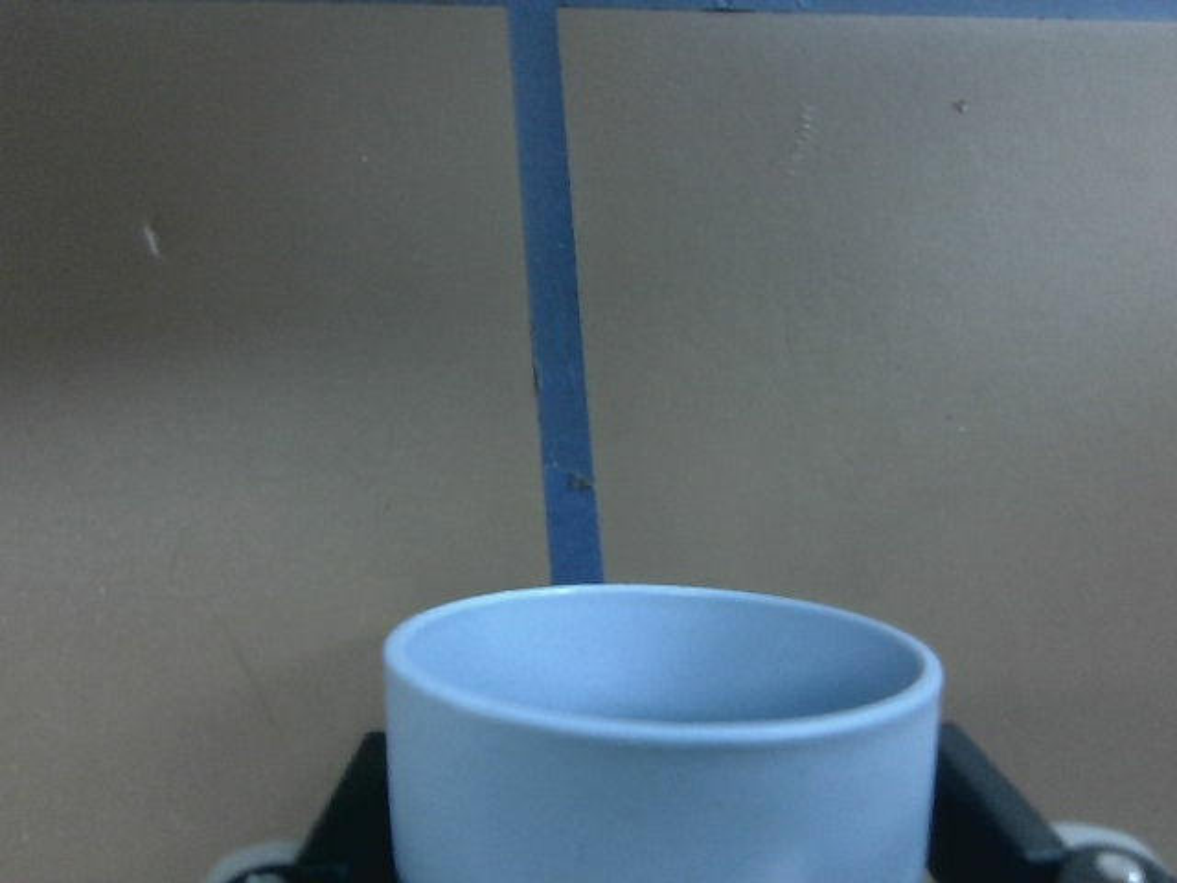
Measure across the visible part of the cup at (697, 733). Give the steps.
True size: about 8.6 cm
Edges: (387, 733), (938, 733)
Size in the image = 938 - 387 = 551 px
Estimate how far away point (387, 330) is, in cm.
16.4
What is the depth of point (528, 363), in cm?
16.8
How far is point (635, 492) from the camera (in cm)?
16.9
